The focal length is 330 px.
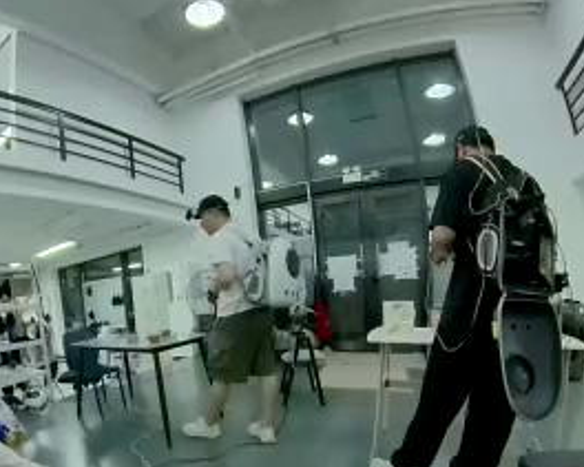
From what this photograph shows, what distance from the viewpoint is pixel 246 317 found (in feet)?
6.712

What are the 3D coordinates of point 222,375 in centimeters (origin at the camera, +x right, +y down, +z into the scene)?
(-41.4, 89.3, 199.5)

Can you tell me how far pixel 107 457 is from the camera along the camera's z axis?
1.579 meters

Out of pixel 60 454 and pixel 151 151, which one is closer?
pixel 60 454

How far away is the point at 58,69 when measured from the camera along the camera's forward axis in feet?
12.760

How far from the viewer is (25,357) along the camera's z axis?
2.751m

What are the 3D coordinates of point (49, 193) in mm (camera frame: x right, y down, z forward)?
(-2571, -633, 3193)

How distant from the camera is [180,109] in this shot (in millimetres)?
6022

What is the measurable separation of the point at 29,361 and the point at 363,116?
5.790 meters

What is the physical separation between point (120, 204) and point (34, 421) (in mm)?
3047

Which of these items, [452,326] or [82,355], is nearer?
[452,326]

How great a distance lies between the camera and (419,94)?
5.405 metres

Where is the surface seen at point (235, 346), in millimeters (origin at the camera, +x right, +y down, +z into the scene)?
(-329, 693, 2013)

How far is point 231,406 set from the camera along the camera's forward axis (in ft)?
8.874

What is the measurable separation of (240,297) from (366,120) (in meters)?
4.364

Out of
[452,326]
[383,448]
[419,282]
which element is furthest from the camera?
[419,282]

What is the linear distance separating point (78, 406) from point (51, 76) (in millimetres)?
4190

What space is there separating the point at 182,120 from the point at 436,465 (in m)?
6.082

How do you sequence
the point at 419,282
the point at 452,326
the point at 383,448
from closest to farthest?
1. the point at 452,326
2. the point at 383,448
3. the point at 419,282

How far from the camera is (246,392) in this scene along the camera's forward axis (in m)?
3.096

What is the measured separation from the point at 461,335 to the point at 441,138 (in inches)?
176.50

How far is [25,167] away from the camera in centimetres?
288.6

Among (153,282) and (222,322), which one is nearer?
(222,322)
